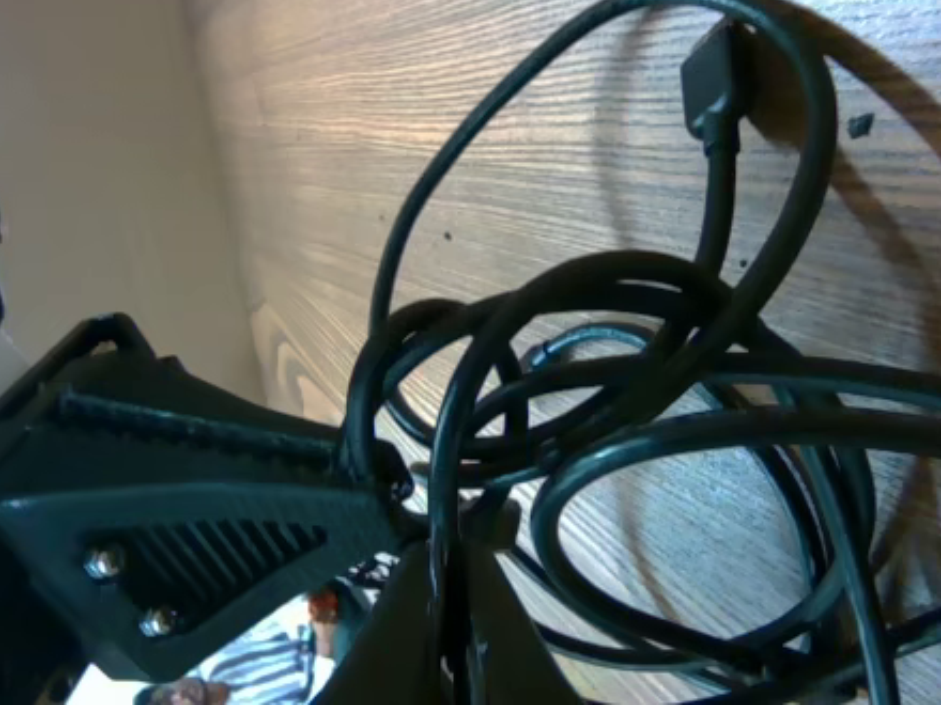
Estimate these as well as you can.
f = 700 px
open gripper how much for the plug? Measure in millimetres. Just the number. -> 15
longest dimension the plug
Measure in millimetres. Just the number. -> 27
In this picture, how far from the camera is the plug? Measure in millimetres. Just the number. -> 144
